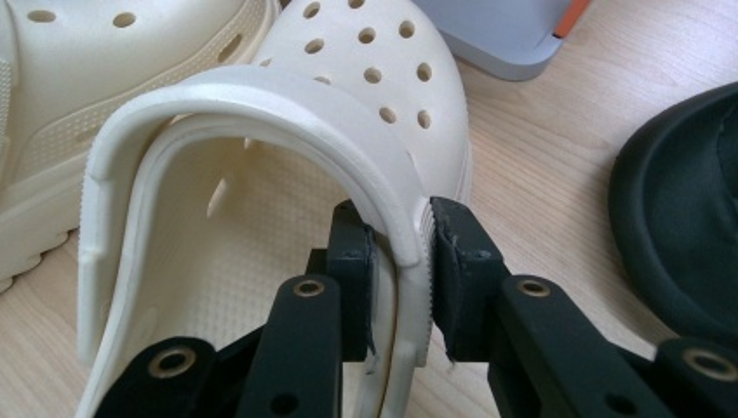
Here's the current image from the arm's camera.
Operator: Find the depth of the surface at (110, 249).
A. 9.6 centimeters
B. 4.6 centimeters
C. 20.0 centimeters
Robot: A.
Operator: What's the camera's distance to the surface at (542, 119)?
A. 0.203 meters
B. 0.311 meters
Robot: A.
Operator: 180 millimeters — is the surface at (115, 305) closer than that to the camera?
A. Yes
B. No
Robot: A.
